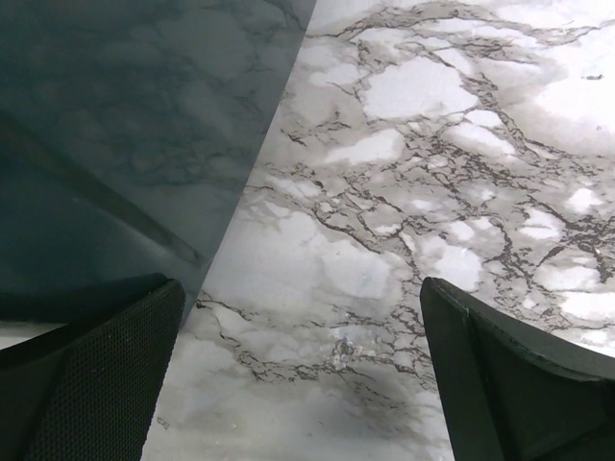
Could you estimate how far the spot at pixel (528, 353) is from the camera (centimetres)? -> 7.9 centimetres
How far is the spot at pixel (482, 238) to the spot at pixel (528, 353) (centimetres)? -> 11.8 centimetres
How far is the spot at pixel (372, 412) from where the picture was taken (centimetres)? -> 16.9 centimetres
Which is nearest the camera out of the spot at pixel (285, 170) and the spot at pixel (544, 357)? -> the spot at pixel (544, 357)
